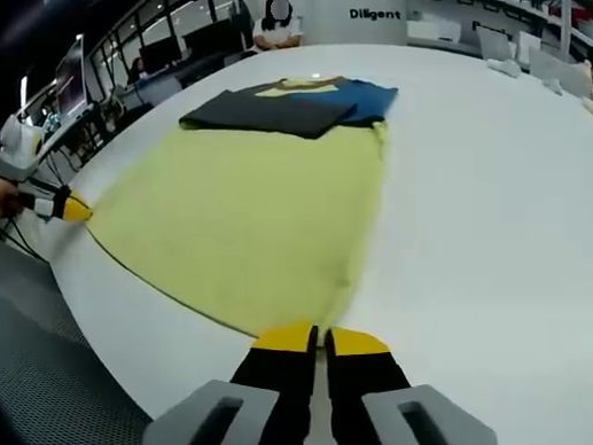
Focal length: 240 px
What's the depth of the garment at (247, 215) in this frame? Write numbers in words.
Nineteen centimetres
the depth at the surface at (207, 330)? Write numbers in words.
Thirteen centimetres
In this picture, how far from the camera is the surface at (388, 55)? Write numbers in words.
Fifty-seven centimetres
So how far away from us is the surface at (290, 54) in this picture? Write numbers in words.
Seventy-six centimetres
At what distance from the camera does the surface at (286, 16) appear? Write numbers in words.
One hundred fifty-one centimetres
